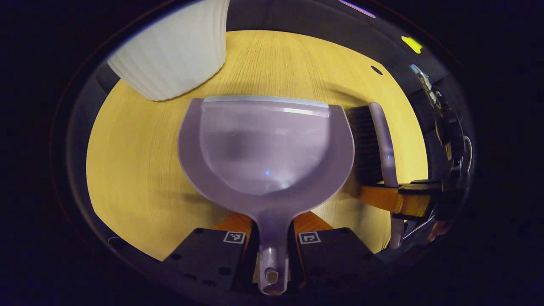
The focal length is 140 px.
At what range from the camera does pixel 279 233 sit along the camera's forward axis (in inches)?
3.82

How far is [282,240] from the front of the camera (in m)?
0.09

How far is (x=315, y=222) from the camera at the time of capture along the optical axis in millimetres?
94

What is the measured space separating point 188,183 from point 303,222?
13.2cm

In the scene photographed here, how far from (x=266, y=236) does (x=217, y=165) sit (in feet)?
0.30

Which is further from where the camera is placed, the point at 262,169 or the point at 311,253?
the point at 262,169

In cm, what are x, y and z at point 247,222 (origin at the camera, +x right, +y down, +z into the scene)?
(-1.9, 6.3, 9.8)

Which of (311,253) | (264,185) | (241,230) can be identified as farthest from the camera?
(264,185)

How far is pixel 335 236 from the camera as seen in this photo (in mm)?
66

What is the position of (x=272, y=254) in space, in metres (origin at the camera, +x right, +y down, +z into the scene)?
(0.001, 0.096, 0.087)

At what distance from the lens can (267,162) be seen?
135 mm

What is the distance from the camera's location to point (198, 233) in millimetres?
68

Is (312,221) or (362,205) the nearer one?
(312,221)

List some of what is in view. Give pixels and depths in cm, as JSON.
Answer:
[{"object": "dustpan", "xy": [317, 153], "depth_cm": 14.1}]

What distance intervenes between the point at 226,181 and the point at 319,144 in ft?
0.35

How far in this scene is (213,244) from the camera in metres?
0.06

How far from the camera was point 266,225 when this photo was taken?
10.1 centimetres
